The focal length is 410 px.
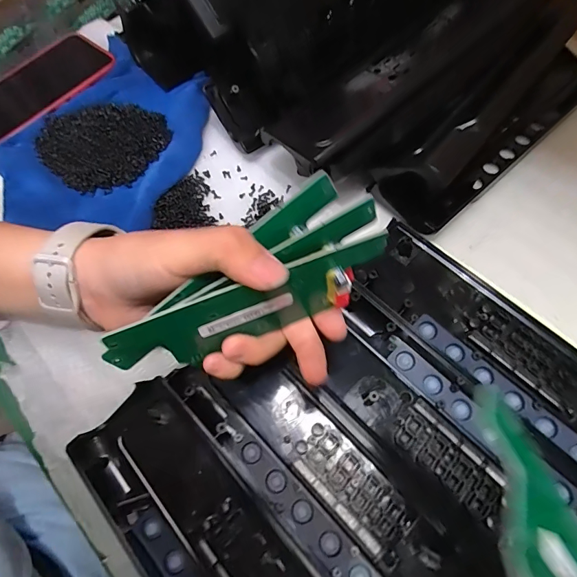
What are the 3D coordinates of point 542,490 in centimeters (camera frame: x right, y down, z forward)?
(14.5, 11.5, 24.2)

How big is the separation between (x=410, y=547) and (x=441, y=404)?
0.082 metres

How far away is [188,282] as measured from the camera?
19.2 cm

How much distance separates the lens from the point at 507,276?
1.004 ft

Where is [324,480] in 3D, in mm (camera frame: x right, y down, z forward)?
(22, 115, 250)

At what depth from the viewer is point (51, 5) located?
2.561ft

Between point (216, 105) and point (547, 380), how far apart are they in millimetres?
322

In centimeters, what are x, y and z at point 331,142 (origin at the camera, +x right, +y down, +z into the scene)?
(2.8, -9.8, 27.4)

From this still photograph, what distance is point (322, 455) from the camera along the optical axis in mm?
255

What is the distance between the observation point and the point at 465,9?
31.2 centimetres

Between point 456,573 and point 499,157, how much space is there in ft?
0.992

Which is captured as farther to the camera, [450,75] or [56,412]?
[450,75]

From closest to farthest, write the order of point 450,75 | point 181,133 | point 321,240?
point 321,240 < point 450,75 < point 181,133

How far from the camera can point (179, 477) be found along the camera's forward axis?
0.250m

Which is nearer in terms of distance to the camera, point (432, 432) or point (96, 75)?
point (432, 432)

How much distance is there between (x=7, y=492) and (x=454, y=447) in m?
0.355

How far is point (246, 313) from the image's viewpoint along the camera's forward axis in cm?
20.4

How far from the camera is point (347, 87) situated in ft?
0.961

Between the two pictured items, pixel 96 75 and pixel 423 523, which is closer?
pixel 423 523

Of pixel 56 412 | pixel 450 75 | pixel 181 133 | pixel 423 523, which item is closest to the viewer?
pixel 423 523

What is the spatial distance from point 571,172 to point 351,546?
0.315m

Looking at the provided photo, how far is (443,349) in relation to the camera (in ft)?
0.907

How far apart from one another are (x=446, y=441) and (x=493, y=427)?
3.0 cm
